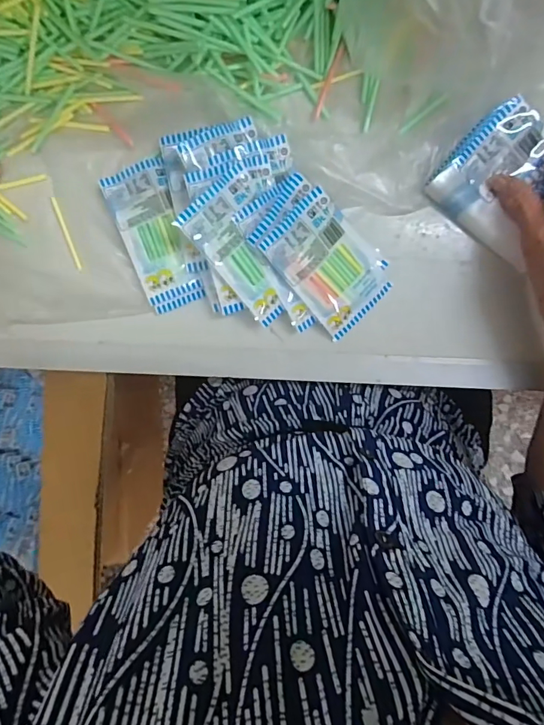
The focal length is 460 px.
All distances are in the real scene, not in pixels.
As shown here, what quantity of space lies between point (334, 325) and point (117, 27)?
0.912 ft

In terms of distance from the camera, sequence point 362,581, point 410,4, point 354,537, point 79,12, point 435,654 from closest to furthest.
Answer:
point 435,654 < point 362,581 < point 354,537 < point 410,4 < point 79,12

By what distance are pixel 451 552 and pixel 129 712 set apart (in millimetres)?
188

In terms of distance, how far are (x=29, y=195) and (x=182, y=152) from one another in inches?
5.54

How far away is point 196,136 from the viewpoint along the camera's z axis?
13.24 inches

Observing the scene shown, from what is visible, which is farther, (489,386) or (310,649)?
(489,386)

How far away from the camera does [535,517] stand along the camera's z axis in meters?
0.383

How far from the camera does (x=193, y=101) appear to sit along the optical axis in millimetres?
356

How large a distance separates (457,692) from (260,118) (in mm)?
368

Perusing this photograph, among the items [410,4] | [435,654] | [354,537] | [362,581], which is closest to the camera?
[435,654]

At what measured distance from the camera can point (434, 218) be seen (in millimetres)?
371

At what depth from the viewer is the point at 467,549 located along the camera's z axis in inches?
10.93

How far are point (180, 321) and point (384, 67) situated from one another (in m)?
0.249

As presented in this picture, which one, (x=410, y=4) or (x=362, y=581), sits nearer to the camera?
(x=362, y=581)

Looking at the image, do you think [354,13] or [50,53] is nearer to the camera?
[354,13]

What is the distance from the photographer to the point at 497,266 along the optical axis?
37.7 centimetres

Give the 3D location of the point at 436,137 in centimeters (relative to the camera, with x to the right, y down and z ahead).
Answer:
(12.6, -17.2, 35.4)

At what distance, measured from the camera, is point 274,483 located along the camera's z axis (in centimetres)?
31.3

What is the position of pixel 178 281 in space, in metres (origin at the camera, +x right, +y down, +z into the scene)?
(-0.074, -0.064, 0.368)

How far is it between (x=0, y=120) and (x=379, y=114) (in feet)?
0.987

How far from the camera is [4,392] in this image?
0.695 m

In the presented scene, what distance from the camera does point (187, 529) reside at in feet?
0.923

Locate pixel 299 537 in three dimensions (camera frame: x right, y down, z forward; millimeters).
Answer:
(16, 104, 275)
